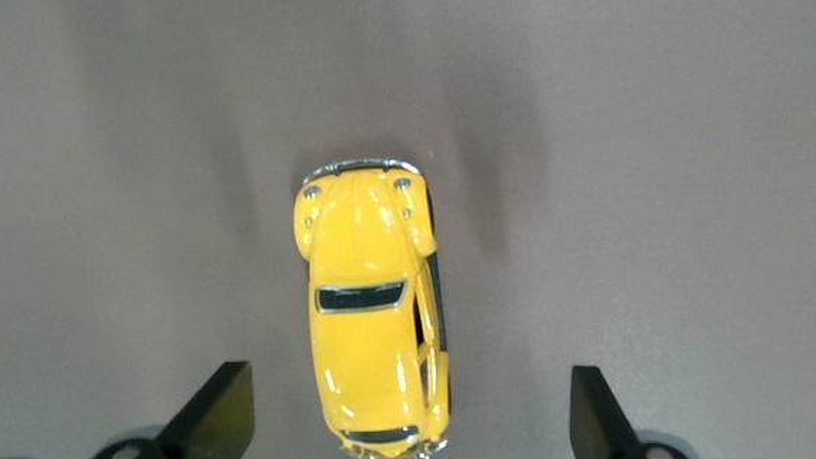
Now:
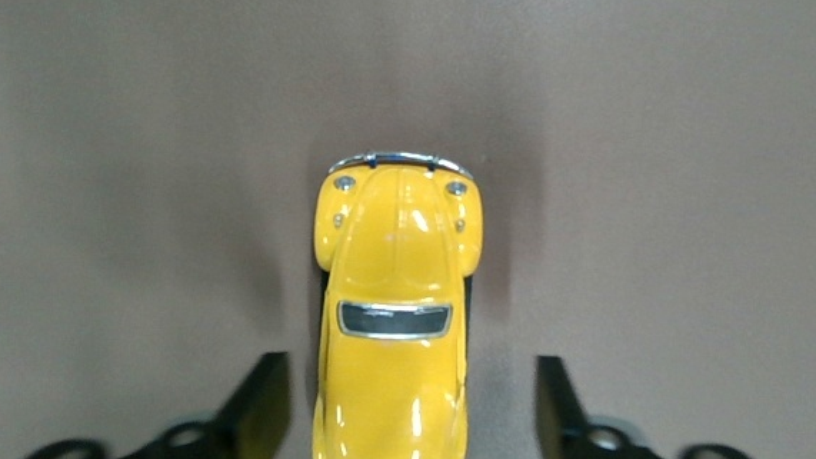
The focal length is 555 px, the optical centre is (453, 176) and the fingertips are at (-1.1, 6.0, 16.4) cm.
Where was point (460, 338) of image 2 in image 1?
[421, 306]
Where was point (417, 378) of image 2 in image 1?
[383, 342]
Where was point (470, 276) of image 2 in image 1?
[433, 255]
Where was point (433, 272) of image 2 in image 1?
[388, 255]
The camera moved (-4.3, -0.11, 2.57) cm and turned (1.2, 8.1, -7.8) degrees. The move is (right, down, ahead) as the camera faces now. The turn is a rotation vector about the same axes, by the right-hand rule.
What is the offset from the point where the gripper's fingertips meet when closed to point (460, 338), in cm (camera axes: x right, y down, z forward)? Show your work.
In image 1: (421, 306)
Lens distortion: small
Without the rotation = (421, 306) rotated by (-1.2, -8.1, 7.8) degrees = (322, 310)
Parallax in x = 322 − 460 = -138 px
Pixels from centre = 322 − 453 = -131 px
Depth = (focal length × move right − pixels from centre × move ahead) / parallax = (555 × (-4.3) − (-131) × 2.57) / (-138) = (-2386.5 − (-336.67)) / (-138) = -2049.83 / (-138) = 14.9 cm
Right of the camera = (x − centre x) × depth / focal length = (460 − 453) × 14.9 / 555 = 0.2 cm
Down from the camera = (y − centre y) × depth / focal length = (338 − 176) × 14.9 / 555 = 4.3 cm
Offset = (right, down, depth) − fingertips = (0.2, 4.3, 14.9) − (-1.1, 6.0, 16.4) = (1.3, -1.7, -1.5) cm
Is that point where the fingertips would close? maybe
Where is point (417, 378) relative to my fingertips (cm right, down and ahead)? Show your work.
In image 1: (383, 342)
Lens distortion: small
Without the rotation = (383, 342) rotated by (-1.2, -8.1, 7.8) degrees = (277, 343)
Parallax in x = 277 − 417 = -140 px
Pixels from centre = 277 − 453 = -176 px
Depth = (focal length × move right − pixels from centre × move ahead) / parallax = (555 × (-4.3) − (-176) × 2.57) / (-140) = (-2386.5 − (-452.32)) / (-140) = -1934.18 / (-140) = 13.8 cm
Right of the camera = (x − centre x) × depth / focal length = (417 − 453) × 13.8 / 555 = -0.9 cm
Down from the camera = (y − centre y) × depth / focal length = (378 − 176) × 13.8 / 555 = 5.0 cm
Offset = (right, down, depth) − fingertips = (-0.9, 5.0, 13.8) − (-1.1, 6.0, 16.4) = (0.2, -1.0, -2.6) cm
Is that point where the fingertips would close? maybe
